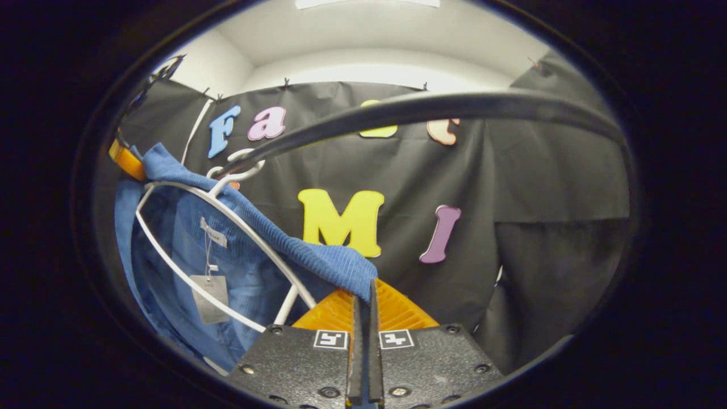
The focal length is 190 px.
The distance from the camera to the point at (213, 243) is 14.7 centimeters.
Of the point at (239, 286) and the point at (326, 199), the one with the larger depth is the point at (326, 199).
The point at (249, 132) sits 68.3 centimeters from the camera.
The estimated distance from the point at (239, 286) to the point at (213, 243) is 6.1 centimeters.
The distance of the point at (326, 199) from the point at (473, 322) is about 104.0 centimeters.
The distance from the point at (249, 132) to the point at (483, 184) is 117.7 centimeters.
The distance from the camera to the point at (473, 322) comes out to 66.3 centimeters.
